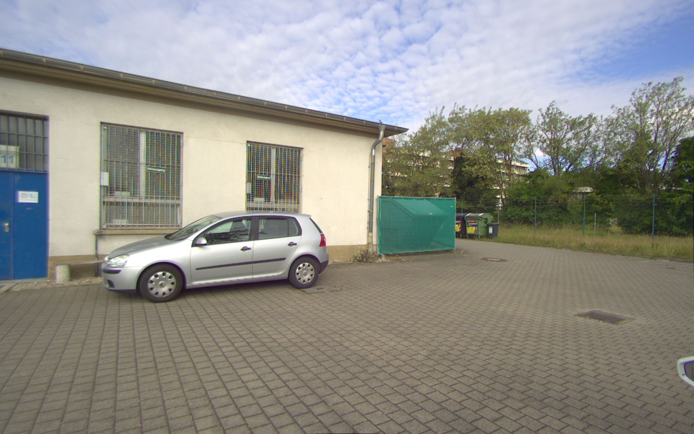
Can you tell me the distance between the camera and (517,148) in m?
35.2

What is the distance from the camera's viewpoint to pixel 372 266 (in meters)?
9.77

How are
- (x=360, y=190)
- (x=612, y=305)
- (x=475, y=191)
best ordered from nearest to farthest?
(x=612, y=305) → (x=360, y=190) → (x=475, y=191)

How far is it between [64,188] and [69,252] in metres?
1.29

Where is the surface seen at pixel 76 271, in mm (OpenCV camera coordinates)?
(-5752, 1050, 7491)

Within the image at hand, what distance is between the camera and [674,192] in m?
25.3

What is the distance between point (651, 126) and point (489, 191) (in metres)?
16.3

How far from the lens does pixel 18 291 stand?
6.61 metres

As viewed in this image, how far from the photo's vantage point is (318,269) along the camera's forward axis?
7.48 meters

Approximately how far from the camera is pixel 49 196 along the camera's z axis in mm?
7203

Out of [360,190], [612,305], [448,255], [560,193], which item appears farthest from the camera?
[560,193]

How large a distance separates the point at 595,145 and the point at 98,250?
3934 centimetres

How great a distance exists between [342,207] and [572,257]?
8181mm

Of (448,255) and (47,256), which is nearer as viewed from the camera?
(47,256)

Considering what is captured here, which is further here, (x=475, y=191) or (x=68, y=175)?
(x=475, y=191)

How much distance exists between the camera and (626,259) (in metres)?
12.0

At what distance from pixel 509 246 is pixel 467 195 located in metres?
26.0

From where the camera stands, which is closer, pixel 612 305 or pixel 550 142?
pixel 612 305

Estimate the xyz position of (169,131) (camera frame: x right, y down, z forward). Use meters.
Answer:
(-4.21, -1.98, 8.31)

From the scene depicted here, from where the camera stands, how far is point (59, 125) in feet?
23.8

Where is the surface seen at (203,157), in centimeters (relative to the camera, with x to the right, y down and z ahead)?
(-360, -146, 875)

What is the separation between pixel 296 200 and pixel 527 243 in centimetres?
1192

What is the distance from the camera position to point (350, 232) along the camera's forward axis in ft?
36.5
